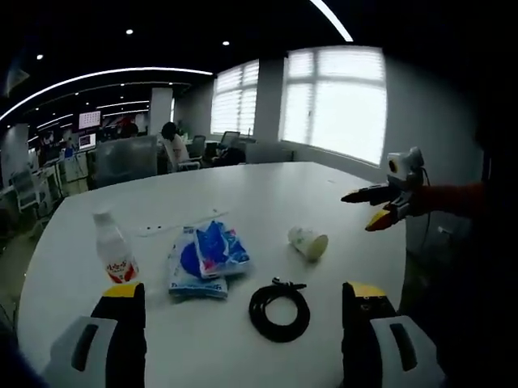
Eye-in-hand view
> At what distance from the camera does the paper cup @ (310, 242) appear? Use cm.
Approximately 37.2 centimetres
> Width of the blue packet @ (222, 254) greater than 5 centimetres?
Yes
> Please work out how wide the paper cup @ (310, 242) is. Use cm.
Approximately 5.9 centimetres
